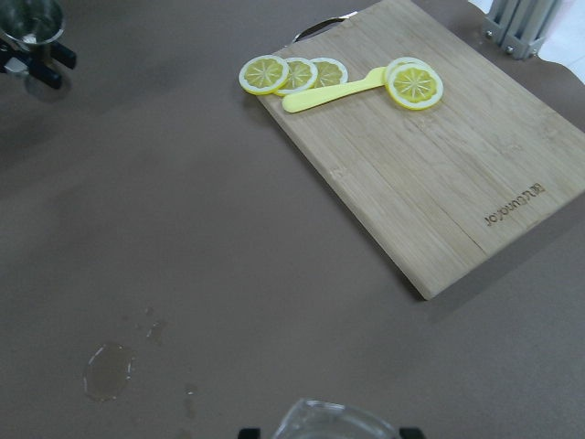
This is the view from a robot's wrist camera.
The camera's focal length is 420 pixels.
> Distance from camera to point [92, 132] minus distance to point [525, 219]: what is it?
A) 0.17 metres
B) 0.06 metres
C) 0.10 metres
C
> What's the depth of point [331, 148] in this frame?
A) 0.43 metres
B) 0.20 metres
A
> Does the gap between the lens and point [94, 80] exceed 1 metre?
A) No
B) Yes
A
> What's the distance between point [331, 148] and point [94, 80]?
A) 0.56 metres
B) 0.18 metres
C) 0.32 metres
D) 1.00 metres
C
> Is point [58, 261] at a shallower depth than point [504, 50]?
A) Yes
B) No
A
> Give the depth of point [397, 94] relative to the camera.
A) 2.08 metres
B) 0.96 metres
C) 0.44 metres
C
